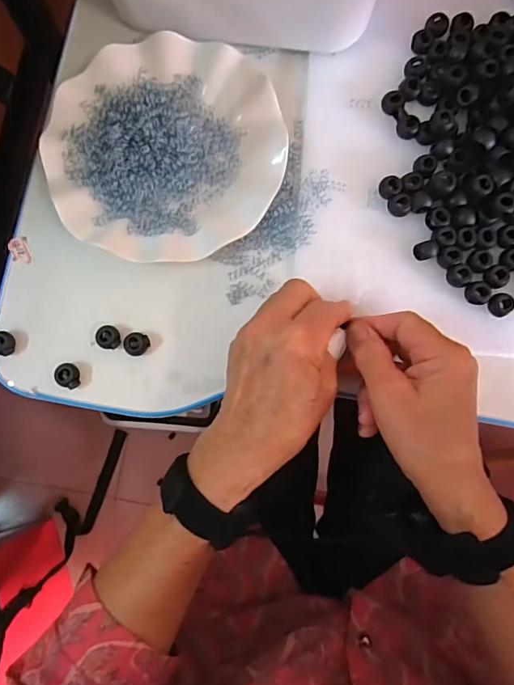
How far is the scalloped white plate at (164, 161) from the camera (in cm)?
36.9
